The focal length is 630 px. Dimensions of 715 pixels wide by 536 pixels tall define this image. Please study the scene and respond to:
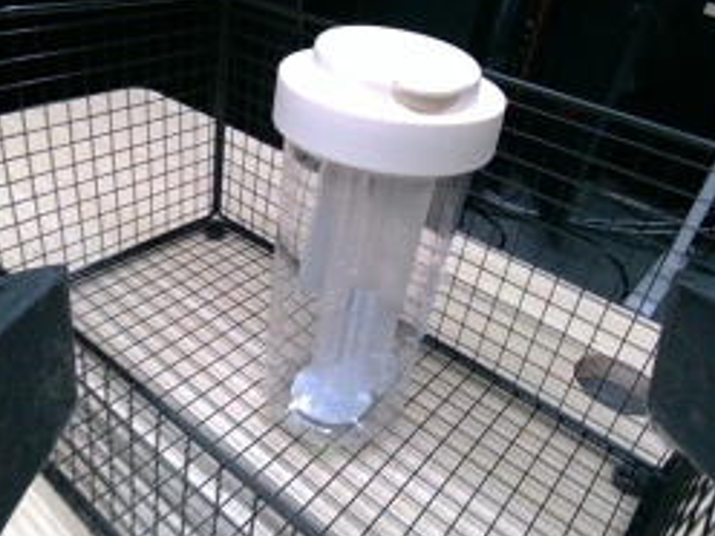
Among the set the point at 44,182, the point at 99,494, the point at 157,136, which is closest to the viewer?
the point at 99,494

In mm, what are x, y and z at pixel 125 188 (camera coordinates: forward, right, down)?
(478, -184, -63)

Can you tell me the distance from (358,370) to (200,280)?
0.169 m

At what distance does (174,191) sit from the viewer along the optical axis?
0.486 m

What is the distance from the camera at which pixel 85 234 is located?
42.0 centimetres

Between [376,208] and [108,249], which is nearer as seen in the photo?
[376,208]

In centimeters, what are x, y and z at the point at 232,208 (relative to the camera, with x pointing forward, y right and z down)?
(47.3, -9.7, -4.5)

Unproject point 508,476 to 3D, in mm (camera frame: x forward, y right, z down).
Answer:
(312, 72, 100)

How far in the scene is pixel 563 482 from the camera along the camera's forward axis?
0.315 metres

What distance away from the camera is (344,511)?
28.0cm

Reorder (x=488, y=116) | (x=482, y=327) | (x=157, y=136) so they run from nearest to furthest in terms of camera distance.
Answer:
1. (x=488, y=116)
2. (x=482, y=327)
3. (x=157, y=136)

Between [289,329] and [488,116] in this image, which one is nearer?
[488,116]

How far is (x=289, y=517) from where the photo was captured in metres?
0.155

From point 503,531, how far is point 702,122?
1775mm

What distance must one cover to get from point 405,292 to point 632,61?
146.8 centimetres

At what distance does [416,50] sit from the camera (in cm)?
23.3

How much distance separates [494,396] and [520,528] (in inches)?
3.17

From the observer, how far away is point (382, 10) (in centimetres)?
155.6

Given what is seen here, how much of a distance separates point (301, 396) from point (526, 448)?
0.122 metres

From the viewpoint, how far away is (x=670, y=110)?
1.711m

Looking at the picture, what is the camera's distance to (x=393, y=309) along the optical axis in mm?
251

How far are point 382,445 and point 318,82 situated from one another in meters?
0.184

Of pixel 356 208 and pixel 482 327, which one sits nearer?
pixel 356 208
